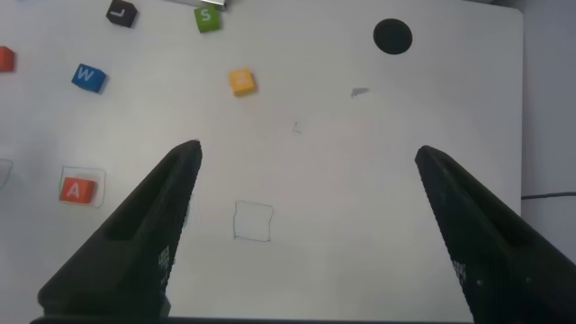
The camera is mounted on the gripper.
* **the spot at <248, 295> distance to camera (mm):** 367
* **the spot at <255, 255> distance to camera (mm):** 375
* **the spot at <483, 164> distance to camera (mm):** 407
